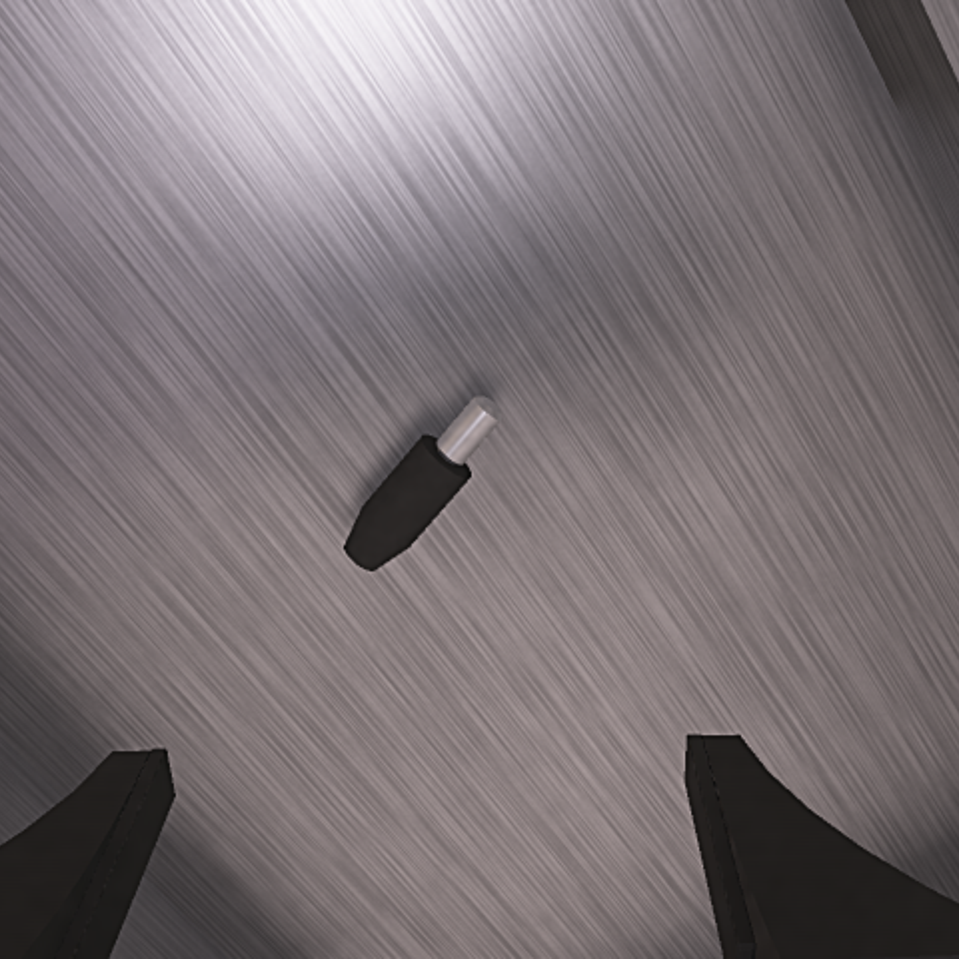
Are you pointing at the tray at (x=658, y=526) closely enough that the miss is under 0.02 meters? nope
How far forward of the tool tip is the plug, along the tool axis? 0.060 meters
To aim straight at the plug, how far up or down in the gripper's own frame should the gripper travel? 0.004 meters up
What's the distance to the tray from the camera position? 0.183 meters
